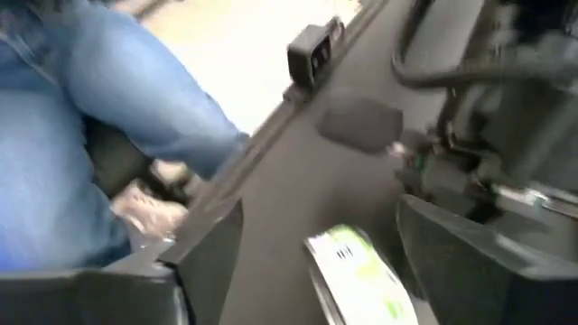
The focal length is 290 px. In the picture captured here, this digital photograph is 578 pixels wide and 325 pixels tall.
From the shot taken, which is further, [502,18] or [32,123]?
[32,123]

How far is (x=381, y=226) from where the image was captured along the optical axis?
0.243 m

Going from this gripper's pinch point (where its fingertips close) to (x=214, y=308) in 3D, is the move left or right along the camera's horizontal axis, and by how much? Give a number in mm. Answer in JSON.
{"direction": "left", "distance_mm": 31}

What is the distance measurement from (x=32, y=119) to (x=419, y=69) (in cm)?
56.0

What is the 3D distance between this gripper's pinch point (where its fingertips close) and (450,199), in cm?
8.6

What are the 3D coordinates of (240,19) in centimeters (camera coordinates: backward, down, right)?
(-152.8, -76.5, -25.4)

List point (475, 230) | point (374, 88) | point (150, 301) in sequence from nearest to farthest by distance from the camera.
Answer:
point (150, 301) → point (475, 230) → point (374, 88)

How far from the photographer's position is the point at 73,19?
0.444 meters

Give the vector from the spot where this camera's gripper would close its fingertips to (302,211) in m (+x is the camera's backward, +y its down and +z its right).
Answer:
(-0.146, 0.024, 0.002)

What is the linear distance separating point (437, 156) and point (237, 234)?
0.373 feet

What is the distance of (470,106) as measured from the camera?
13.7 cm

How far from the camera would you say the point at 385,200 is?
0.254 metres

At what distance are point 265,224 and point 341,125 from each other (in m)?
0.137

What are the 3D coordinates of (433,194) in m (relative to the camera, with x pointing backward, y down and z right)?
(-0.154, 0.016, 0.077)

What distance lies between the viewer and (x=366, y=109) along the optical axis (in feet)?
0.474

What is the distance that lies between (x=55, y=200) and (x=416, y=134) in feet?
1.593

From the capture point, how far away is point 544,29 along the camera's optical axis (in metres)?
0.134

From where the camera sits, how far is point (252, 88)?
4.122ft

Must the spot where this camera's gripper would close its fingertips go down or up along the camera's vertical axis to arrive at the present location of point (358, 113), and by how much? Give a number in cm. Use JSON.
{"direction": "up", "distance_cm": 4.4}

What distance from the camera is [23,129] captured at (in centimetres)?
43.6

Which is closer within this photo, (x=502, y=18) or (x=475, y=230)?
(x=475, y=230)

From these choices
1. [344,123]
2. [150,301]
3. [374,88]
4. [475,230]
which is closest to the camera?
[150,301]

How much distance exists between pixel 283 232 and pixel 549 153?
0.183 metres

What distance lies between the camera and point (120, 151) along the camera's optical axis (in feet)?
1.618

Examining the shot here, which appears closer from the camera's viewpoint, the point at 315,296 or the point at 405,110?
the point at 315,296

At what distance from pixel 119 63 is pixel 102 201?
0.223 metres

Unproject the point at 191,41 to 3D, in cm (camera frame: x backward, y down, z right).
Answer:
(-147.2, -62.2, -49.4)
